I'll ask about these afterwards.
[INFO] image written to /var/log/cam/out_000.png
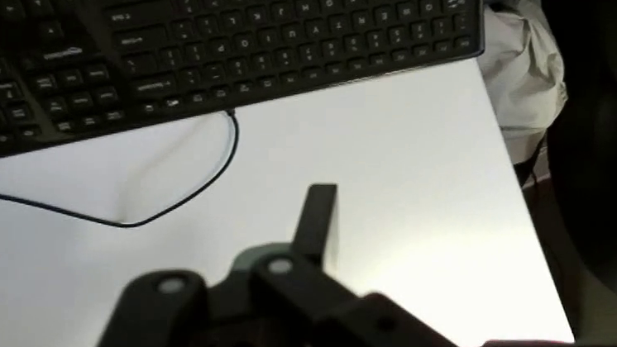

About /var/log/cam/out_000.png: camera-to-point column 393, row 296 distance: 28 inches
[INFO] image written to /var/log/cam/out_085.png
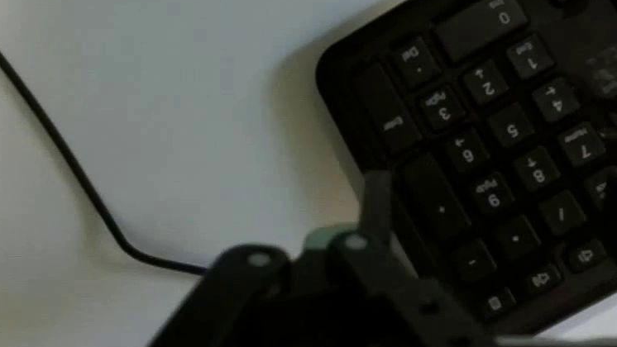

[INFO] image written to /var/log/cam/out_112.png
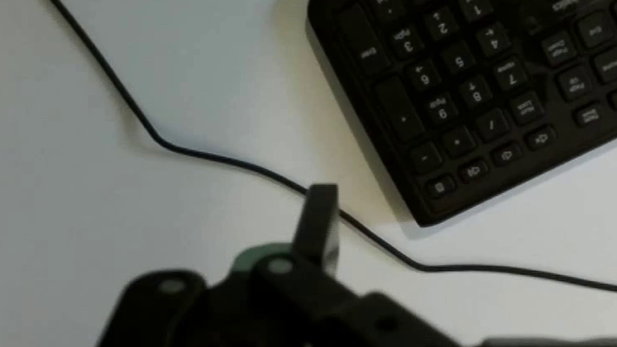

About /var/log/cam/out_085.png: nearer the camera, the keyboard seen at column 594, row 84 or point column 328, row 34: the keyboard seen at column 594, row 84
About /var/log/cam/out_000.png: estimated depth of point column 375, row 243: 26 inches
